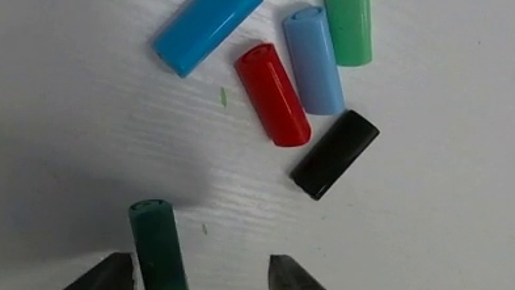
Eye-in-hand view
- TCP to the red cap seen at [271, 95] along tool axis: 3.6 cm
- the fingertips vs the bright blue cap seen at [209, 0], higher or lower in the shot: Lower
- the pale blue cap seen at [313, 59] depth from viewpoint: 14.6 cm
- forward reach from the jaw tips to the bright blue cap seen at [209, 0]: 4.0 cm
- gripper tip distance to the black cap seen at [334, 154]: 5.6 cm
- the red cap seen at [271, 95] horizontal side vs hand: Right
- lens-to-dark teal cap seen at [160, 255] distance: 15.3 cm
